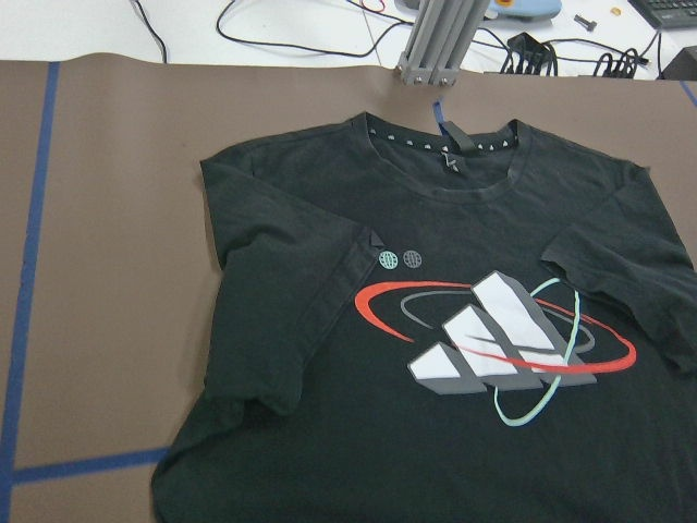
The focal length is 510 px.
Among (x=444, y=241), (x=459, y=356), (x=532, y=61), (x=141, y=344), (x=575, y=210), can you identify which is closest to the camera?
(x=141, y=344)

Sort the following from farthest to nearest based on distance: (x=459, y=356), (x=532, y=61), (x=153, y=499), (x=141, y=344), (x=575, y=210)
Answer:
(x=532, y=61), (x=575, y=210), (x=459, y=356), (x=141, y=344), (x=153, y=499)

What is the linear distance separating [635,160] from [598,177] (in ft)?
0.23

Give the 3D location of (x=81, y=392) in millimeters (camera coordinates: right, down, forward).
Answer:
(-189, 91, 357)

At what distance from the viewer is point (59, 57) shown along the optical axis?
2.136 feet

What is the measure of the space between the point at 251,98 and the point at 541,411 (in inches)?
16.21

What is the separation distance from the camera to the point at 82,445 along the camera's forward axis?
34.1cm

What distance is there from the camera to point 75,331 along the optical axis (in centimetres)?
37.7

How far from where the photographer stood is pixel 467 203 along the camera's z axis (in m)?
0.51

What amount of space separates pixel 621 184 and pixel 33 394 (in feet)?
1.98

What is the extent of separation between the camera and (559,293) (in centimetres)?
48.1

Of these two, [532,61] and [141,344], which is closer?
[141,344]

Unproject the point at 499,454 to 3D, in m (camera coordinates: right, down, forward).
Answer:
(0.114, 0.144, 0.384)

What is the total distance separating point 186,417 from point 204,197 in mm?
199

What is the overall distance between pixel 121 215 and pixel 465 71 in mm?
433

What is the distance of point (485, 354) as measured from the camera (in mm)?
429

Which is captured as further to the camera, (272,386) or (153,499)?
(272,386)

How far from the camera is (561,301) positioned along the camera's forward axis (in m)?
0.48

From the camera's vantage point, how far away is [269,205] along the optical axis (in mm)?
461

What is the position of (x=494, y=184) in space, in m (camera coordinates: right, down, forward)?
(0.154, -0.084, 0.534)

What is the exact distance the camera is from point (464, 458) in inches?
14.75

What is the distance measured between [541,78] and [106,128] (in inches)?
20.41

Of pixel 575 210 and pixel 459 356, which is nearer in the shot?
pixel 459 356
